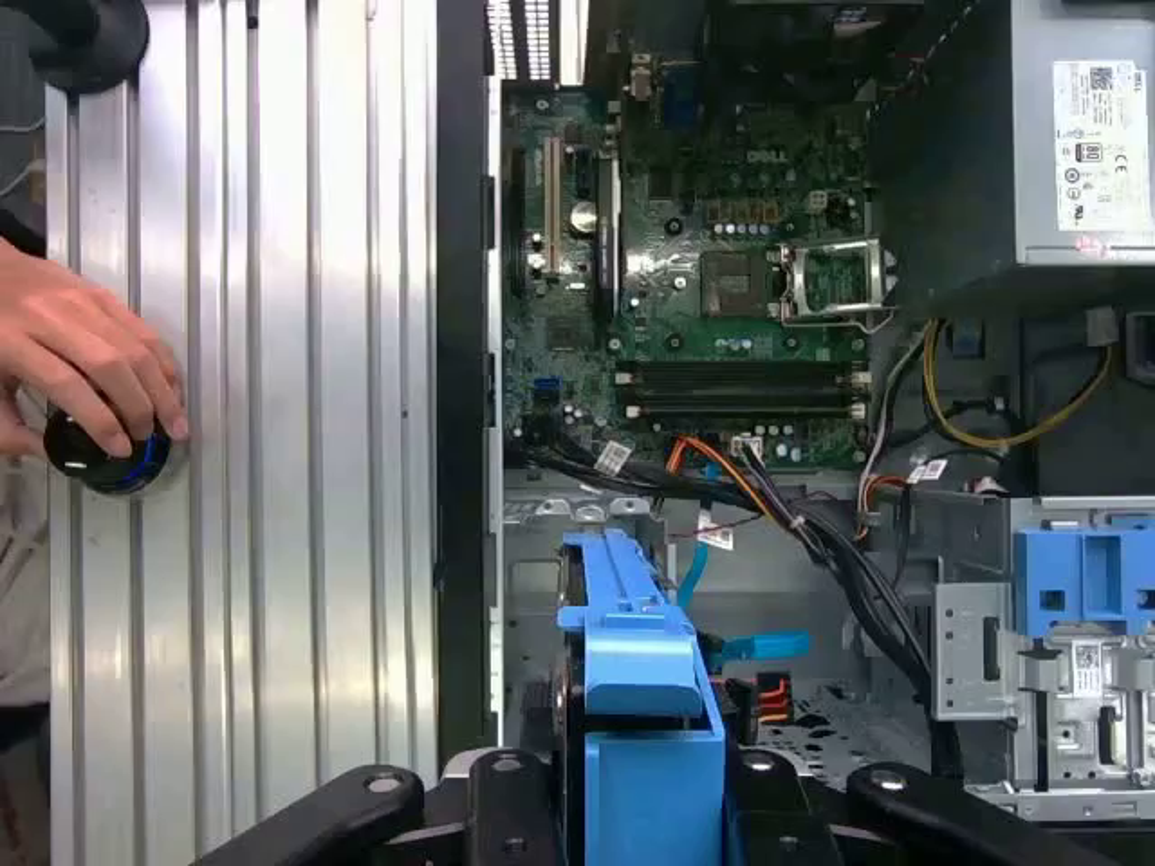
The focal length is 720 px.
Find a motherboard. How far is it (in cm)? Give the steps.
Position in the image: (692, 257)
Opposite edges: (688, 433), (695, 67)
Size in the image = √((695 − 688)² + (433 − 67)²) = 366 px
Real size ≈ 22.3 cm
Distance = focal length × real size / size in the image = 720 × 22.3 / 366 = 43.9 cm
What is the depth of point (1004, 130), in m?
0.330
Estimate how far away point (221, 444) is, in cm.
47.3
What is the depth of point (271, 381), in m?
0.474
